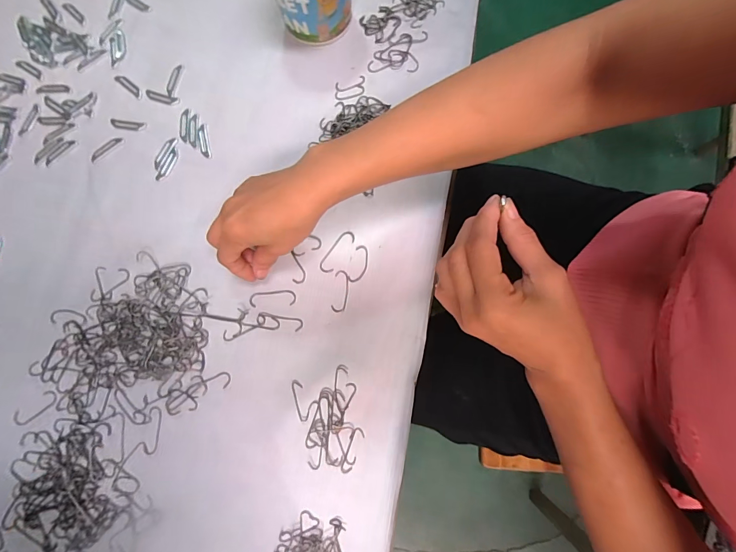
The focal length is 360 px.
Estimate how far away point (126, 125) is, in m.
0.402
